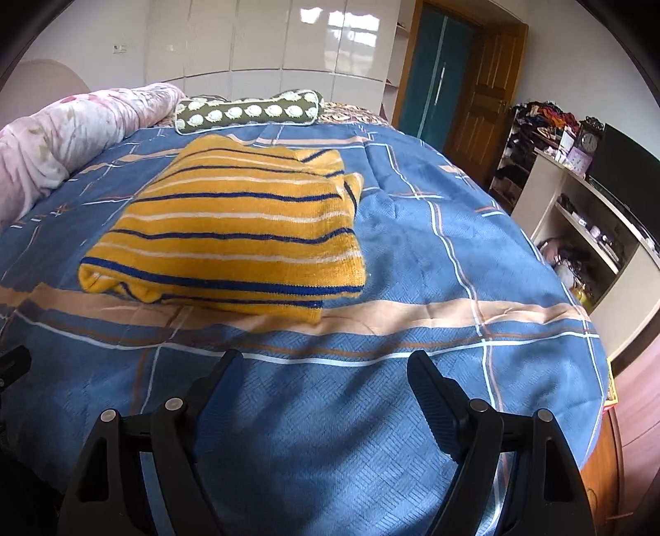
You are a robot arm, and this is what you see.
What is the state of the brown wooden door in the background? It is open.
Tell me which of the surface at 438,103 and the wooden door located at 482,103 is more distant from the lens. the surface at 438,103
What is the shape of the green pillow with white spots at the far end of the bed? The pillow has a long, narrow shape similar to a bolster.
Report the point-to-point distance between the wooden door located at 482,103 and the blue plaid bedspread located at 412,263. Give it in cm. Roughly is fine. 298 cm
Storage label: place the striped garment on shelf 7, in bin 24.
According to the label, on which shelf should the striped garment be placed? The striped garment should be placed on shelf 7.
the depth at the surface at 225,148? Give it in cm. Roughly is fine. 23 cm
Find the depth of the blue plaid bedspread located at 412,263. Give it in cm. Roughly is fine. 22 cm
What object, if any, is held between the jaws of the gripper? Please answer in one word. Nothing
